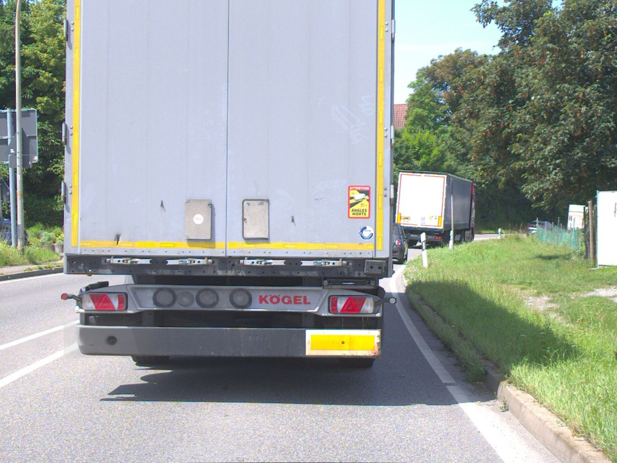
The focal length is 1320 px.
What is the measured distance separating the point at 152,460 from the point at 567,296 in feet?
59.7

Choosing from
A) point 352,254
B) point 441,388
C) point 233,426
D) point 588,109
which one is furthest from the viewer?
point 588,109

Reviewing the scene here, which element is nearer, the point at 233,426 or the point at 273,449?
the point at 273,449

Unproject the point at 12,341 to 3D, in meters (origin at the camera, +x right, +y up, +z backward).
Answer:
(-3.41, -1.26, -15.18)

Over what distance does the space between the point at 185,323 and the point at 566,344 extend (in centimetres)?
357

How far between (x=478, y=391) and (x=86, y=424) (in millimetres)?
3653

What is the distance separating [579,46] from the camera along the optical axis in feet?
115

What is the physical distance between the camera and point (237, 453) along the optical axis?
832 centimetres

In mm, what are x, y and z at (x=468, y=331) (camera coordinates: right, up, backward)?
(1830, -1139, -15165)

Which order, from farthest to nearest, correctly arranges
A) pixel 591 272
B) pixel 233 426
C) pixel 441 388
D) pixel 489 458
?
1. pixel 591 272
2. pixel 441 388
3. pixel 233 426
4. pixel 489 458

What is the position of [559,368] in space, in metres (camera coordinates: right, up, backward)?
(2.14, -1.16, -11.29)

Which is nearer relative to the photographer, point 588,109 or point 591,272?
point 591,272

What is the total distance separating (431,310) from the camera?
19.2m

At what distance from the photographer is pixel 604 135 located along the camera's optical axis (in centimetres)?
3402

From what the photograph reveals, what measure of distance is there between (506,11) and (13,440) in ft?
119

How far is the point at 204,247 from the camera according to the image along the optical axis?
1003 centimetres

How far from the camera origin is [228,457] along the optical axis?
8.12 meters

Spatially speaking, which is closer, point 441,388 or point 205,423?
point 205,423

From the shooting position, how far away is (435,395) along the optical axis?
36.5 feet

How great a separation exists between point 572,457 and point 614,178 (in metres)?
27.6

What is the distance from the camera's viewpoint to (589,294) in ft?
85.0

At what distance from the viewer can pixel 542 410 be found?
371 inches

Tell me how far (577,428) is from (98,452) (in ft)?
10.0
